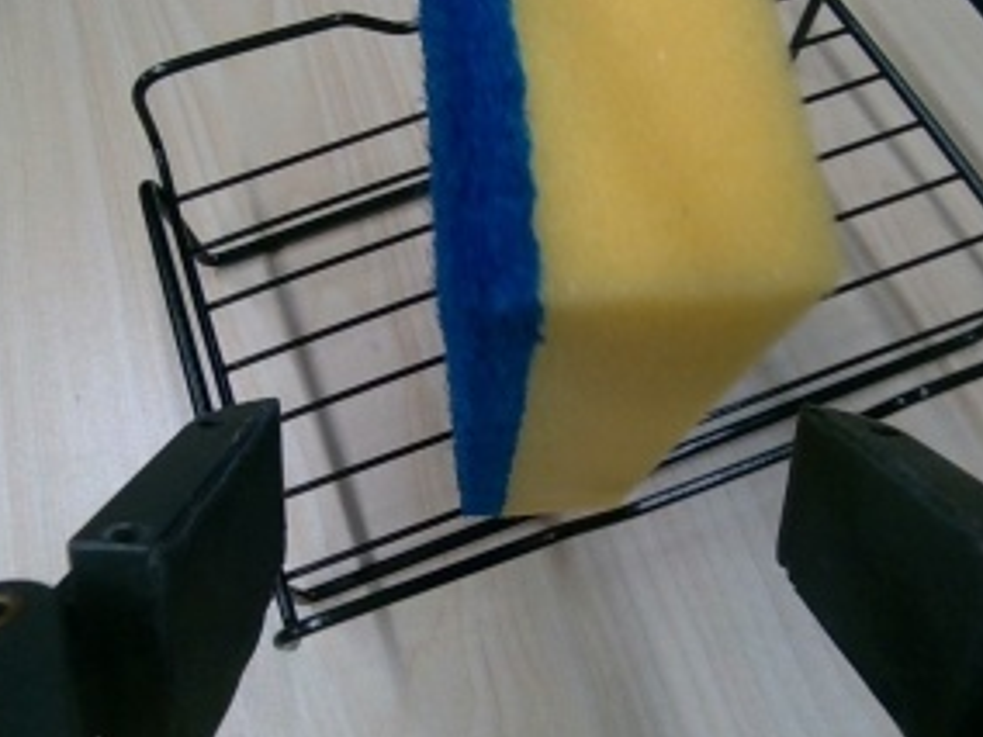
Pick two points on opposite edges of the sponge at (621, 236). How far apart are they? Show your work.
Real span ≈ 3.5 cm
Edges: (438, 248), (831, 223)
Span in pixels = sqrt((831 - 438)^2 + (248 - 223)^2) = 394 px
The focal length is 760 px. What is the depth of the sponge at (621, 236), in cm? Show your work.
Depth = focal length * real span / span in pixels = 760 * 3.5 / 394 = 6.8 cm
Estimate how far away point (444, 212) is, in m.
0.072
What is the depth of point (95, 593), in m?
0.066
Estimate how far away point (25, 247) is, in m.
0.242
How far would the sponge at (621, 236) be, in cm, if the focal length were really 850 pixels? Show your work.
Depth = focal length * real span / span in pixels = 850 * 3.5 / 394 = 7.6 cm
